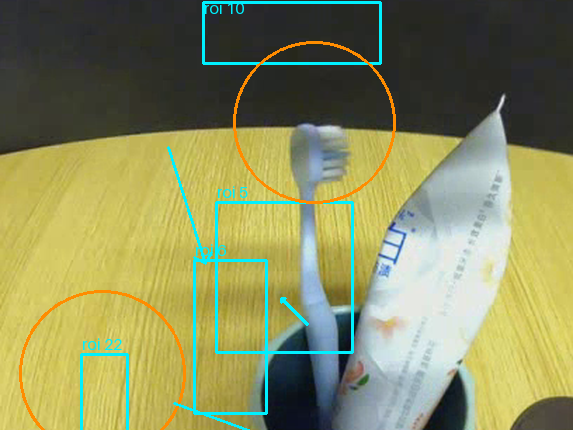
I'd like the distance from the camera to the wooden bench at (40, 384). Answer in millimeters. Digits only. 257
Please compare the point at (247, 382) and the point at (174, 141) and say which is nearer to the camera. point at (247, 382)
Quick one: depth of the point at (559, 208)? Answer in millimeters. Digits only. 401
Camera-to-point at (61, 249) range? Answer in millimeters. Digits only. 358
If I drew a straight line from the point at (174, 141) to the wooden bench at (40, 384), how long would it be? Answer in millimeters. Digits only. 308
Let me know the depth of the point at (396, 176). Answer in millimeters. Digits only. 430
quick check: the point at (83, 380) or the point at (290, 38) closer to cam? point at (83, 380)
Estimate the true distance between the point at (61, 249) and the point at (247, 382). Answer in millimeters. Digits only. 219
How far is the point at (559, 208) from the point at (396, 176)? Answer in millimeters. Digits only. 172
